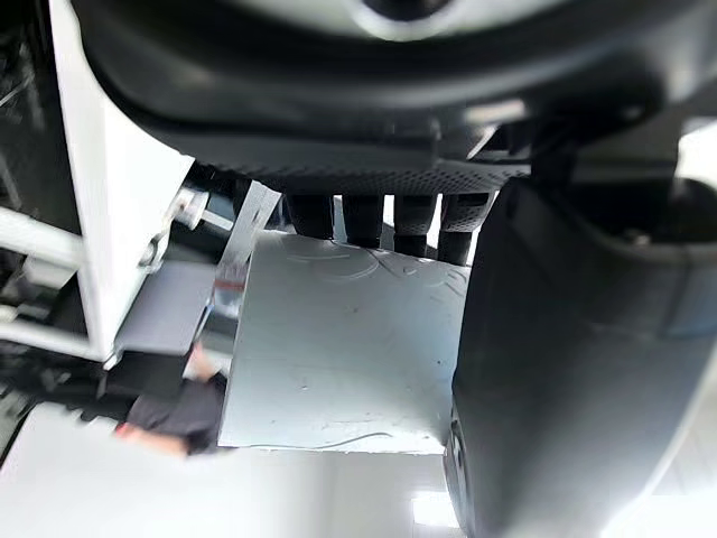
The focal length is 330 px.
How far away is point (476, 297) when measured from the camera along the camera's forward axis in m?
0.069

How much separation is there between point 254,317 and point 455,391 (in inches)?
2.28

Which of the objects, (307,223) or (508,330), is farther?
(307,223)

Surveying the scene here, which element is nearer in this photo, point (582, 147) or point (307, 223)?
point (582, 147)

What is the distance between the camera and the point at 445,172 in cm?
6.9

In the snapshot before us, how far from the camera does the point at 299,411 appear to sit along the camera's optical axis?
96 millimetres

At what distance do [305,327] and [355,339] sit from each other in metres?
0.016

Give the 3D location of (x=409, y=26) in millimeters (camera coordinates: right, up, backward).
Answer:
(6, 40, -51)

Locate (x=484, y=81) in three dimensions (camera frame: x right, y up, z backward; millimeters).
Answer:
(18, 33, -55)

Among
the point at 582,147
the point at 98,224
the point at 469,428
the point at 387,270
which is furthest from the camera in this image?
the point at 98,224

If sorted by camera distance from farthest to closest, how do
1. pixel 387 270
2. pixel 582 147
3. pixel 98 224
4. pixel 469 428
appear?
pixel 98 224 > pixel 387 270 > pixel 469 428 > pixel 582 147

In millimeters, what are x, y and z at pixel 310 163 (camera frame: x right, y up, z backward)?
(-13, 25, -69)

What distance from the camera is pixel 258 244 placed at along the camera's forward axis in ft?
0.337

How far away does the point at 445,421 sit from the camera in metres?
0.096

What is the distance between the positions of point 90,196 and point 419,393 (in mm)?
585

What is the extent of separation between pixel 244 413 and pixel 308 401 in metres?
0.017

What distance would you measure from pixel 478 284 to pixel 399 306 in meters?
0.041

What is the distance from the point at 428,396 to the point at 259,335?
5.2 centimetres

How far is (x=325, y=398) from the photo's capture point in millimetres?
97

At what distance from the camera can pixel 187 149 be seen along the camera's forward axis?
74 mm

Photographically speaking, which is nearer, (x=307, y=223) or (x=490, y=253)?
(x=490, y=253)

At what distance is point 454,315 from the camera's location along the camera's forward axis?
10.7 cm

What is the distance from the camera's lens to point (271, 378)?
0.308 feet
